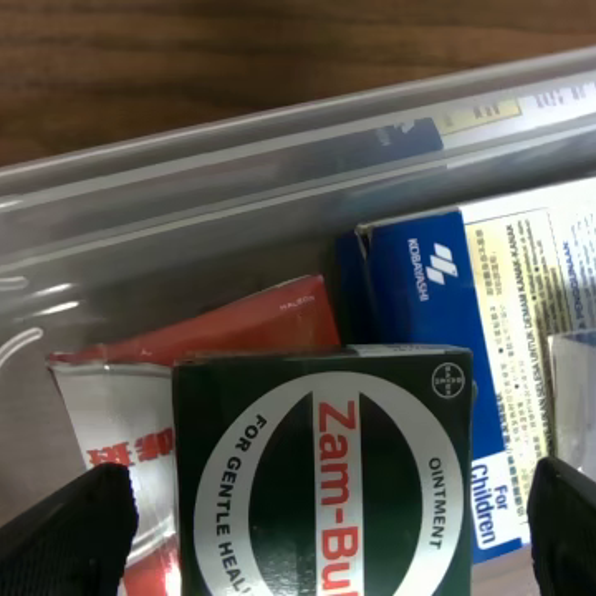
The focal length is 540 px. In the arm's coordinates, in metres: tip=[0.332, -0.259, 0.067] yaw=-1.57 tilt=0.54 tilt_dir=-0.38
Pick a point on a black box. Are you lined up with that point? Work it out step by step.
Black box: pixel (323, 436)
Where the gripper would land: (298, 466)
Offset right in the image ≈ 0.005 m
Offset up in the image ≈ 0.006 m
Image right, in the arm's axes = (cos(yaw), sin(yaw)) = (cos(-1.57), sin(-1.57)) = (0.001, -1.000)
Image up, in the arm's axes = (-sin(yaw), cos(yaw)) = (1.000, 0.001)
Move = offset right × image right + offset up × image up = 0.005 × (0.001, -1.000) + 0.006 × (1.000, 0.001) = (0.006, -0.005) m
Goal = tip + move = (0.332, -0.259) + (0.006, -0.005) = (0.338, -0.264) m
Distance to move = √(0.006² + (-0.005)²) = 0.008 m
Lined up (within 0.02 m)? 0.008 < 0.02, so yes
